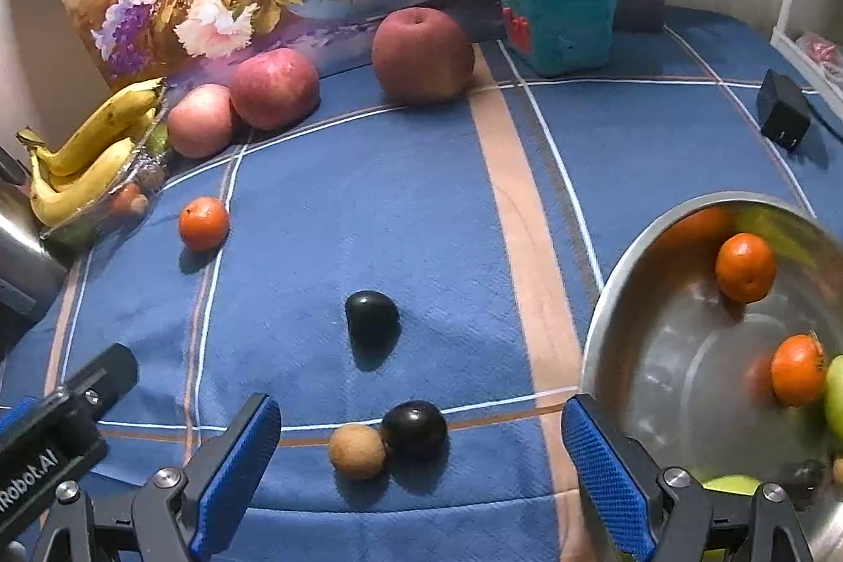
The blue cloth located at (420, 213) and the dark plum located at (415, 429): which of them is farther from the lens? blue cloth
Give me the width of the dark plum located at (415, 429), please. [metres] 0.027
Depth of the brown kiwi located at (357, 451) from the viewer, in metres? 0.156
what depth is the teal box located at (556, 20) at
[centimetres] 21.7
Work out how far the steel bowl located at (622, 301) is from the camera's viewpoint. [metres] 0.150
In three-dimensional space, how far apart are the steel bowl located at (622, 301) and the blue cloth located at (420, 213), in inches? 4.9
